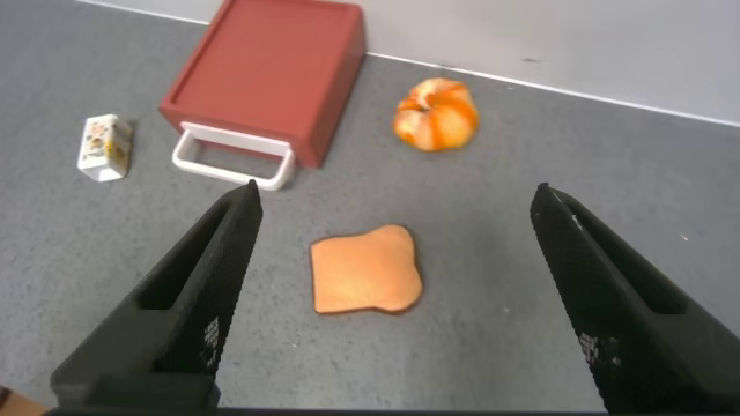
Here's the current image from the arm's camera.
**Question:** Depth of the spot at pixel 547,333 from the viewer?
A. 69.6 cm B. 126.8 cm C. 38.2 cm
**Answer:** C. 38.2 cm

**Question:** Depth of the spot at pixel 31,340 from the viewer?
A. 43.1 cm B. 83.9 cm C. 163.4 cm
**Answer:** A. 43.1 cm

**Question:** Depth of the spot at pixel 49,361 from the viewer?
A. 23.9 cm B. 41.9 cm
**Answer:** B. 41.9 cm

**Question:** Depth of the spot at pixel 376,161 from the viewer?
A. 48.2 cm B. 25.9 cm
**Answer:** A. 48.2 cm

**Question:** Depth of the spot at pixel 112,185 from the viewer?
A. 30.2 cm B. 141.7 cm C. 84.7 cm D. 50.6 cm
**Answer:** D. 50.6 cm

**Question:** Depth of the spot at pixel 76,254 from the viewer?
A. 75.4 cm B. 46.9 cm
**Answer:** B. 46.9 cm

